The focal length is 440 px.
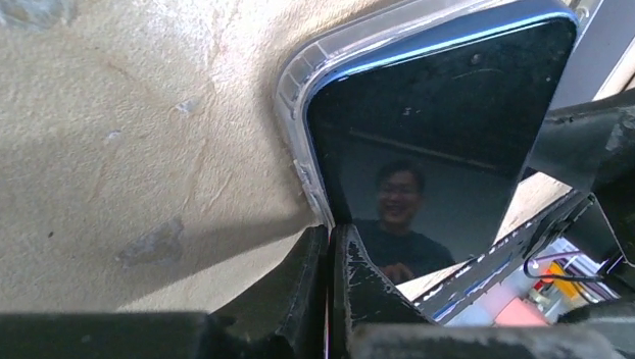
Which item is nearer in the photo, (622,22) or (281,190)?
(281,190)

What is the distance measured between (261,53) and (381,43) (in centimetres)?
2.7

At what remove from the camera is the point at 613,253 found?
48.8cm

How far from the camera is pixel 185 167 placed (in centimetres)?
10.2

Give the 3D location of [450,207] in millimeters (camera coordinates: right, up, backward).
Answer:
(46, -10, -149)

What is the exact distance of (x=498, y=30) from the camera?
0.320 feet

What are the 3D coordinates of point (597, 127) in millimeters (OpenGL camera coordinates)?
(108, 20, -158)

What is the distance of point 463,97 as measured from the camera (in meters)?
0.111

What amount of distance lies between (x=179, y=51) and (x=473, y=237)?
0.439ft

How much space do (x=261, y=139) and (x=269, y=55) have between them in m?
0.024

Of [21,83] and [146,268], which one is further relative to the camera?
[146,268]

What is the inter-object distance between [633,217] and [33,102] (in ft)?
0.704

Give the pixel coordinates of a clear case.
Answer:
(297, 84)

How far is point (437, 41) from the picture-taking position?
9.6 centimetres

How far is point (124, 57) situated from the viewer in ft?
0.252

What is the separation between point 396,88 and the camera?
102 millimetres

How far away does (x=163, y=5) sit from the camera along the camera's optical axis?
0.074 metres
